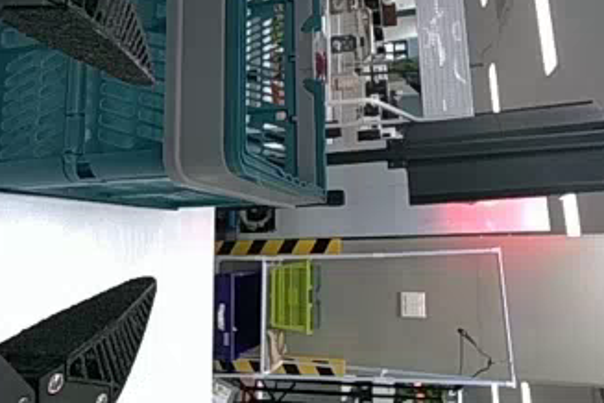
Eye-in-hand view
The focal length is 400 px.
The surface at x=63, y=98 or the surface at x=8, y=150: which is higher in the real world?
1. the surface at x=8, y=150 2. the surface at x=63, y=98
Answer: 2
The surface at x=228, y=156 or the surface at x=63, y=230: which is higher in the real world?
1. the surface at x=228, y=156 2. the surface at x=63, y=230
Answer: 1
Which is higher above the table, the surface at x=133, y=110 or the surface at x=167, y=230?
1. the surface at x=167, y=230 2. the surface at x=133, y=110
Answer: 2
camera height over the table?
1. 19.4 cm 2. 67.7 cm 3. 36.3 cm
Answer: 3
